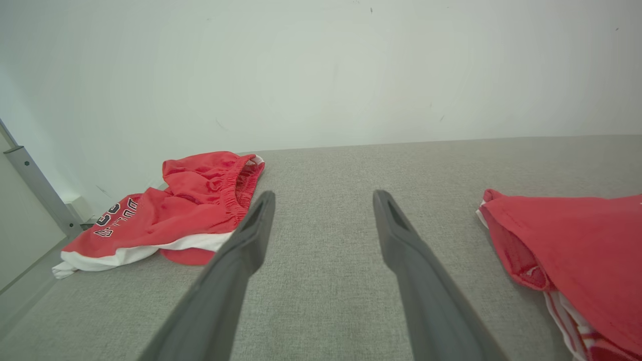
The range from the camera to point (136,101) is 64 cm.
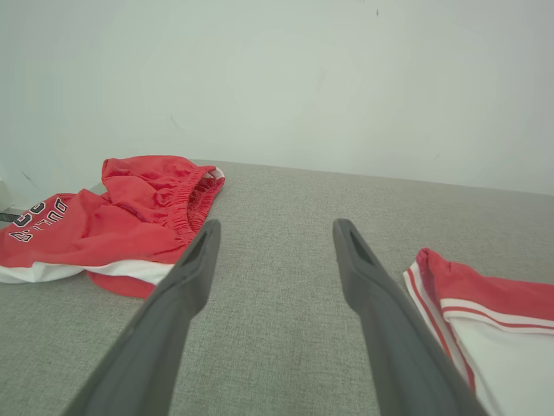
The range from the camera to point (325,265) is 26 cm.
